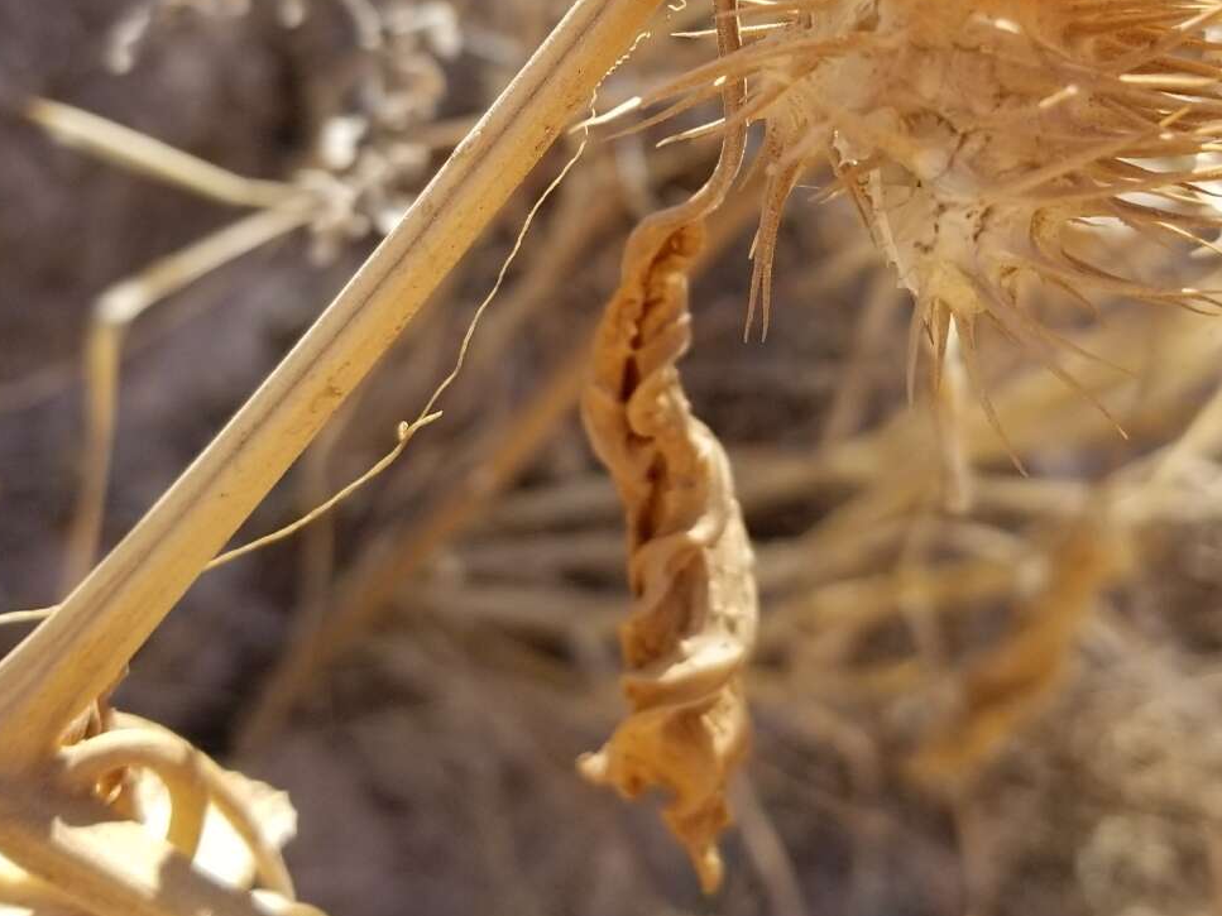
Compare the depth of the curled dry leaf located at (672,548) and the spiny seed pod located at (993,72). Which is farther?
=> the curled dry leaf
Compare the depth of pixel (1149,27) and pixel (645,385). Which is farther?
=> pixel (645,385)
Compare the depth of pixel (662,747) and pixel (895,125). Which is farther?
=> pixel (662,747)
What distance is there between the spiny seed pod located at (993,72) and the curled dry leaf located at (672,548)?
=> around 0.056 metres
